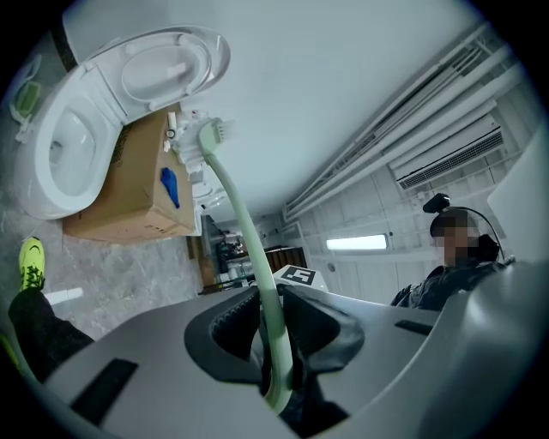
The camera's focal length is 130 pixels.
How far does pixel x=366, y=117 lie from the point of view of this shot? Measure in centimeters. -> 106.4 cm.
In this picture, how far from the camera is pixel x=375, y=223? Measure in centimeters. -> 171.5 cm.
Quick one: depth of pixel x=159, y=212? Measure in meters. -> 0.449 m.
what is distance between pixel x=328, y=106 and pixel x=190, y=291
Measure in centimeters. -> 292.6 cm.
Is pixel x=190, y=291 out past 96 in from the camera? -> No.
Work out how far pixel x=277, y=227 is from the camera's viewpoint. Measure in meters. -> 4.142 m.
